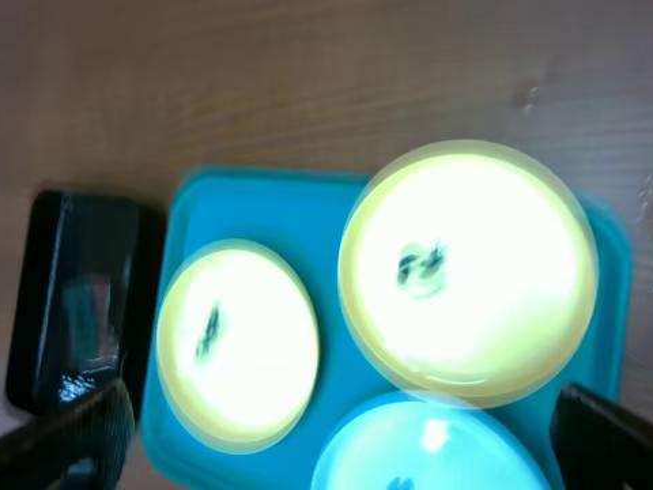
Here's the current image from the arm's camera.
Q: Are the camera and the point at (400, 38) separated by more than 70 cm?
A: No.
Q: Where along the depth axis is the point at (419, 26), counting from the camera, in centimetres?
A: 38.6 cm.
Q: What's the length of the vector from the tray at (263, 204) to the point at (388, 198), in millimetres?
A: 142 mm.
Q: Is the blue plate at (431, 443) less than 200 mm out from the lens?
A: No.
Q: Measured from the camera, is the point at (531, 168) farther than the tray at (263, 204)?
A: No.
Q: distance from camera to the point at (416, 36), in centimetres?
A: 38.6 cm.
